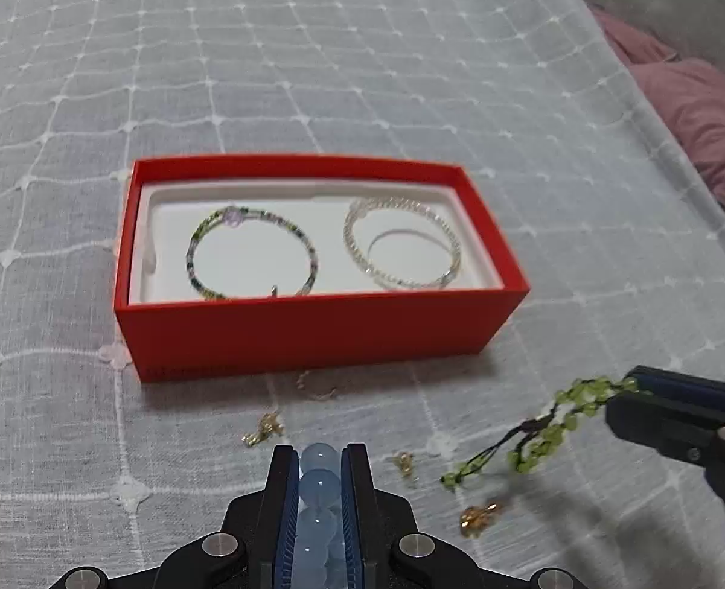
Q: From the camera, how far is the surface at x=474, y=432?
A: I'd say 20.5 cm.
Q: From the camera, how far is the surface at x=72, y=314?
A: I'd say 18.9 cm.
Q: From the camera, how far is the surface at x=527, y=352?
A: I'd say 24.5 cm.
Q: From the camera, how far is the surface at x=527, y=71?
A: I'd say 58.0 cm.
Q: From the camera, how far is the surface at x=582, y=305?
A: I'd say 28.4 cm.
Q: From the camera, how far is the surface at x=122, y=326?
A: I'd say 14.7 cm.
